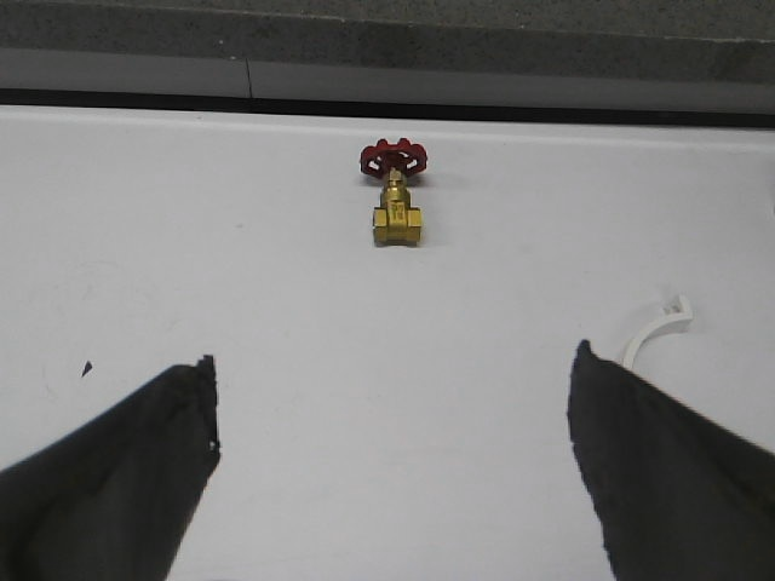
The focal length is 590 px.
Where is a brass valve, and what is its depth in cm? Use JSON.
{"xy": [391, 162], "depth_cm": 44.5}
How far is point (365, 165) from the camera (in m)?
0.455
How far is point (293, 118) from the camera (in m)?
0.502
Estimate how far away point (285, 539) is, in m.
0.324
